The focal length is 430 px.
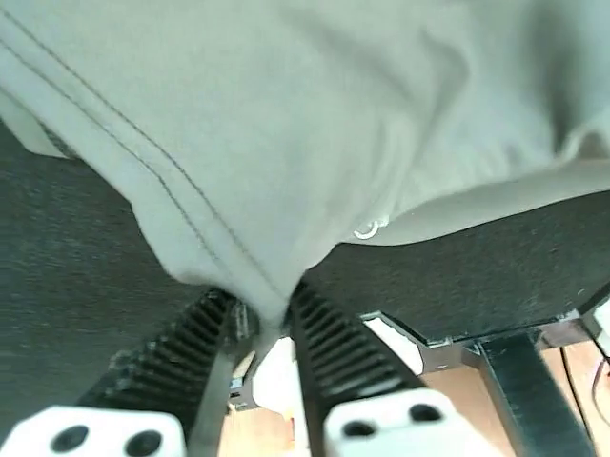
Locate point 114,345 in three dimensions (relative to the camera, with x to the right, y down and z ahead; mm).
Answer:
(-100, 68, 242)

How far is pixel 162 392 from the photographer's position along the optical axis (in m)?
0.094

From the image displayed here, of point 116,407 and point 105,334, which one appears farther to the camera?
point 105,334

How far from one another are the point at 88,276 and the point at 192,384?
136 mm

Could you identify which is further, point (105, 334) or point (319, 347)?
point (105, 334)

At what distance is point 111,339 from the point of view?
239 mm

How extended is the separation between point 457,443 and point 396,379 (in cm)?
2.0

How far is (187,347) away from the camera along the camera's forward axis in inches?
4.24

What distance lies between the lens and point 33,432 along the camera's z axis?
7.8cm

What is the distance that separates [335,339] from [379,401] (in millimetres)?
25

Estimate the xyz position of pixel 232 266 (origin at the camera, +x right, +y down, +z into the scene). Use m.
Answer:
(-0.020, 0.014, 0.140)

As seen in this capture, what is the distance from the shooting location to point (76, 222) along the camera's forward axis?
0.626ft

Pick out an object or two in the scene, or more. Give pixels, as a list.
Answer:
- cloth (285, 151)

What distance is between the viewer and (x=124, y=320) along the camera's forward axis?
0.231 metres

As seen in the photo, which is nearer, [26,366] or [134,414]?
[134,414]

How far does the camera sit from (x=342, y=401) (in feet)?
0.304

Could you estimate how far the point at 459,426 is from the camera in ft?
0.272
